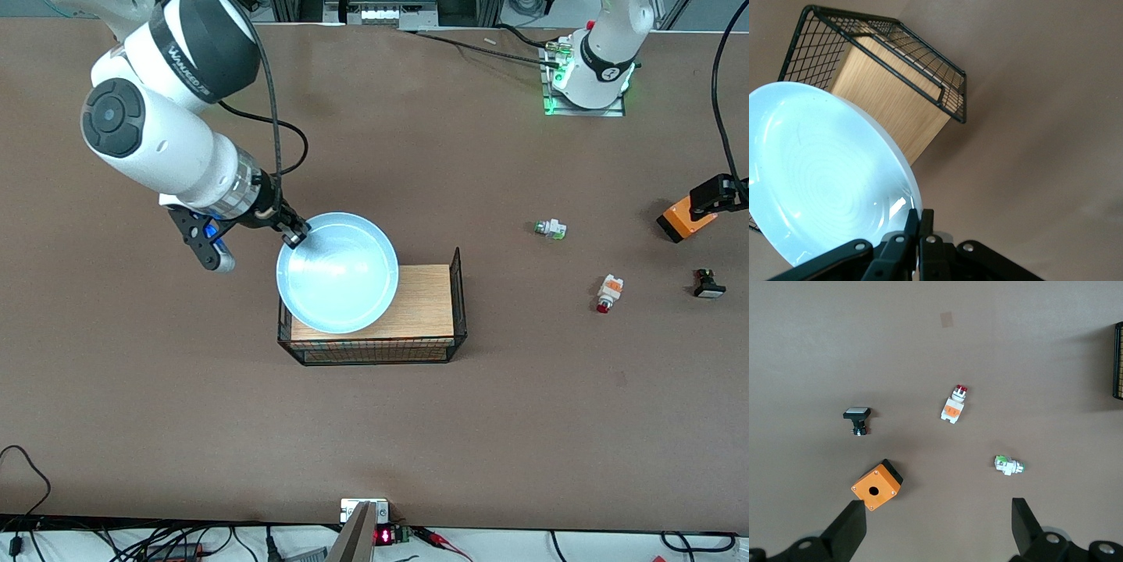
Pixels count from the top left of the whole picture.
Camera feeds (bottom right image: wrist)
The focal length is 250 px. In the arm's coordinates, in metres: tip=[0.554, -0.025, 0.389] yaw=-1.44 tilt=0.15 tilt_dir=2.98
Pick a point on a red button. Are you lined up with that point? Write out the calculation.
Red button: at (954, 405)
Spot straight below the gripper: (958, 399)
Offset right in the picture ≈ -0.009 m
Offset up in the picture ≈ -0.013 m
Picture right, in the arm's axes = (cos(yaw), sin(yaw)) = (cos(-1.44), sin(-1.44)) = (0.130, -0.991)
Picture up, in the arm's axes = (-sin(yaw), cos(yaw)) = (0.991, 0.130)
Move = offset right × picture right + offset up × picture up = -0.009 × (0.130, -0.991) + (-0.013) × (0.991, 0.130) = (-0.014, 0.007) m
New position = tip + move = (0.554, -0.025) + (-0.014, 0.007) = (0.540, -0.018) m
Length of the move = √((-0.014)² + 0.007²) = 0.016 m
Lined up (within 0.02 m)? 0.016 < 0.02, so yes
